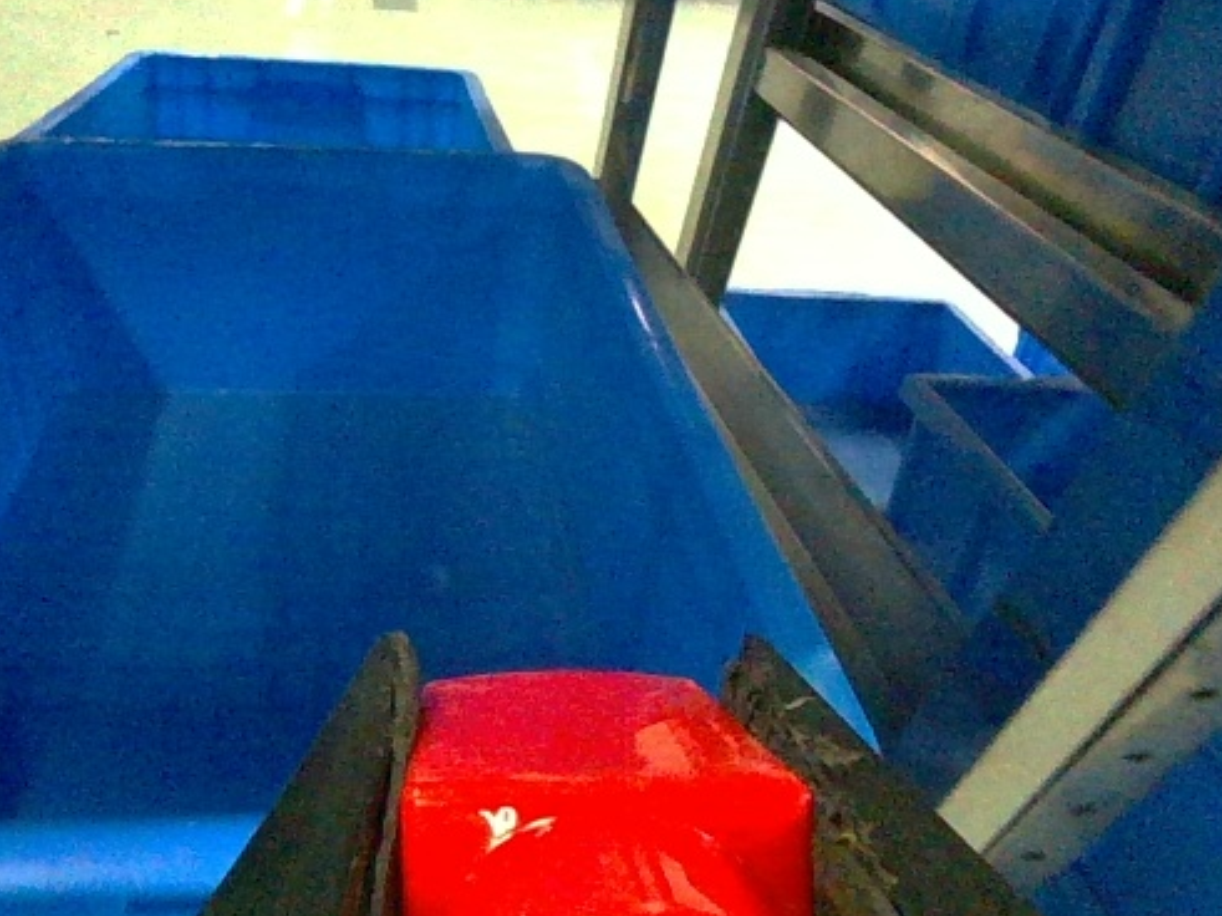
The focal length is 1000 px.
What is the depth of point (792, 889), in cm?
7.6
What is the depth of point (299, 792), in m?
0.071
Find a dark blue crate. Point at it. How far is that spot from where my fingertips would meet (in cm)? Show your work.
Where the fingertips would meet: pixel (556, 650), depth ≈ 10.1 cm
Dark blue crate: pixel (153, 98), depth ≈ 89.8 cm
Ahead = object depth - fingertip depth = 89.8 - 10.1 = 79.7 cm
Right of the fingertips ≈ -29.1 cm
Down from the fingertips ≈ -31.6 cm
Total distance = √(ahead² + right² + down²) = √(79.7² + (-29.1)² + (-31.6)²) = 90.5 cm
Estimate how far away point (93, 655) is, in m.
0.453
